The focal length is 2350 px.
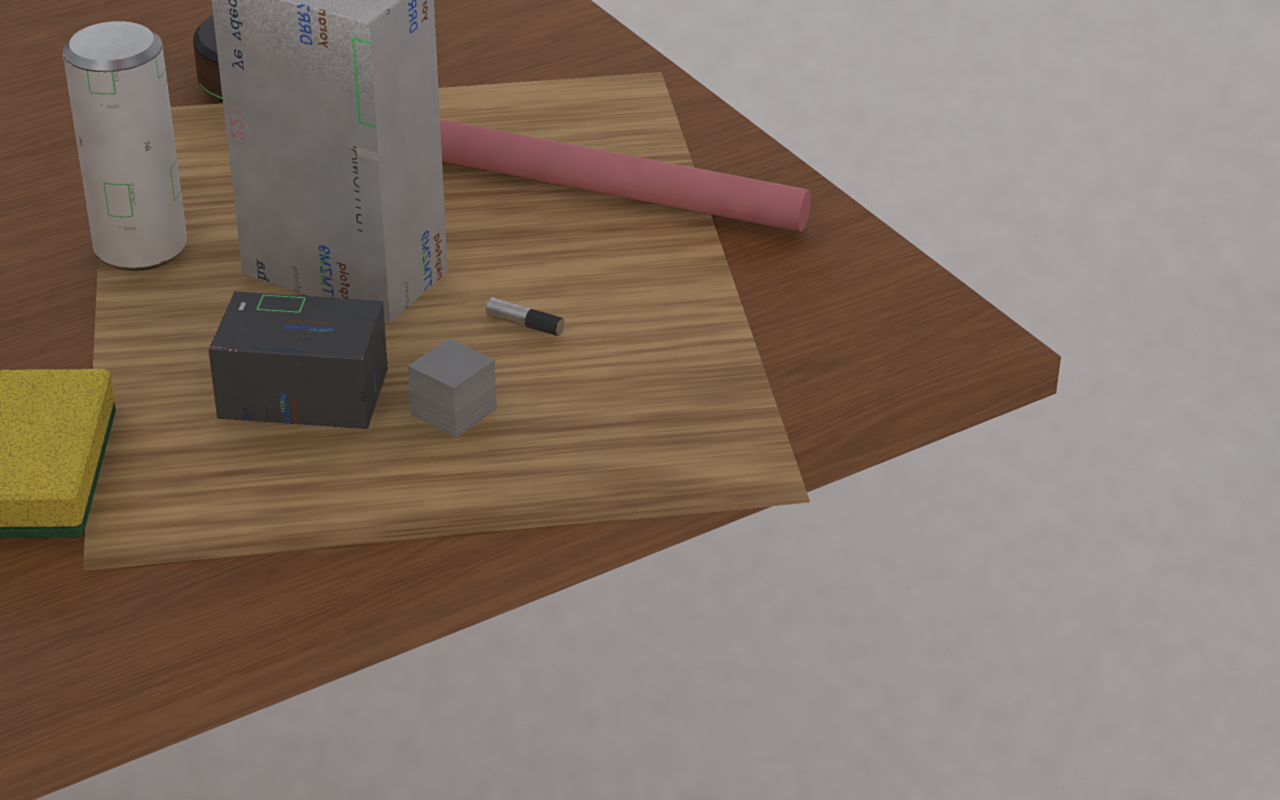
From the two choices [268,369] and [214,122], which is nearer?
[268,369]

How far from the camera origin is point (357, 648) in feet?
3.61

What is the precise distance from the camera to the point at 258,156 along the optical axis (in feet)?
4.18

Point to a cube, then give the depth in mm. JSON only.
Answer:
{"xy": [452, 387], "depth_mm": 1192}

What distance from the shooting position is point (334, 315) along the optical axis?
1.22 m

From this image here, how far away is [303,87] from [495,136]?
0.655ft

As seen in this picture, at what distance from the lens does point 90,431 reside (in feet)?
3.84

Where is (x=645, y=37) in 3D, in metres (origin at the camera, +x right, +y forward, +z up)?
(0.008, 3.496, 0.539)

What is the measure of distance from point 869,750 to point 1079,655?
265mm

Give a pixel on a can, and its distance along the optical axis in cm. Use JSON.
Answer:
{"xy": [126, 144], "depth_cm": 128.2}

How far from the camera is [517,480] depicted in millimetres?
1182

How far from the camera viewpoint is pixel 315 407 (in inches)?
47.63

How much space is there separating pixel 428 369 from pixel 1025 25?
98.01 inches

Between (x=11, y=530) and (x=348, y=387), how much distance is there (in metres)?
0.18

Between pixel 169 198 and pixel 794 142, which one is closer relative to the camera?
pixel 169 198

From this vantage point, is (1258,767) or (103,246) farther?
(1258,767)

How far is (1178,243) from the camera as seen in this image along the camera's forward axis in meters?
3.04

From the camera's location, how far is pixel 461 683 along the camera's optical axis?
7.784ft

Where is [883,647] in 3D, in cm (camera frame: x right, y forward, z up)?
(25.0, 241.9, -25.5)
